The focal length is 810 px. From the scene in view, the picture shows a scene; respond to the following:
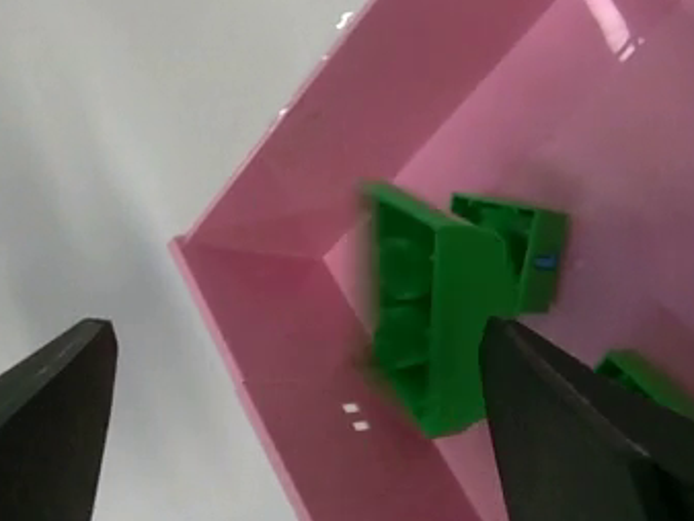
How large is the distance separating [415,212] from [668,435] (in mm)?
156

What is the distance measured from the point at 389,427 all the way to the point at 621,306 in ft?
0.275

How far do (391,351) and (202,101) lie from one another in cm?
17.3

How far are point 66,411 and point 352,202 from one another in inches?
7.61

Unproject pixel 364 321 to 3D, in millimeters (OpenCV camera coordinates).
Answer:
(6, 22, 304)

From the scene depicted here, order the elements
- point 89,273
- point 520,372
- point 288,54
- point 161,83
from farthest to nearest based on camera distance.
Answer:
point 89,273 > point 161,83 > point 288,54 > point 520,372

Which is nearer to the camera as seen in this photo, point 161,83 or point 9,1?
point 161,83

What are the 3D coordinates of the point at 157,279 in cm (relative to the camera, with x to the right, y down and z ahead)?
(-9.2, 0.9, 39.0)

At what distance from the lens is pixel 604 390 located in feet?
0.353

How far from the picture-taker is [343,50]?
0.233 metres

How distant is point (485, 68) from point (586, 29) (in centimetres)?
3.5

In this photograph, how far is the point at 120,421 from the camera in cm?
40.0

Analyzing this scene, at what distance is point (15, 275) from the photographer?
47.8cm

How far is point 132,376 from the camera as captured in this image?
1.301 feet

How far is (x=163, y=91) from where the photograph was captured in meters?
0.399

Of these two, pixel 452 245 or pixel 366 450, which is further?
pixel 366 450

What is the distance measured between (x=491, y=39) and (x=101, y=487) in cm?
29.0

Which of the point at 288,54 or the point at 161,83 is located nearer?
the point at 288,54

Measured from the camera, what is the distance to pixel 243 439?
0.343 meters

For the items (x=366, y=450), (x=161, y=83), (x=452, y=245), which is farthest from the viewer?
(x=161, y=83)

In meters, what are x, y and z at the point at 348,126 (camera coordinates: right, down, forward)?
(0.000, -0.044, 0.262)

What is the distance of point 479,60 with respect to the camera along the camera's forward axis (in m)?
0.268

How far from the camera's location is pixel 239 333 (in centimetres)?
25.5
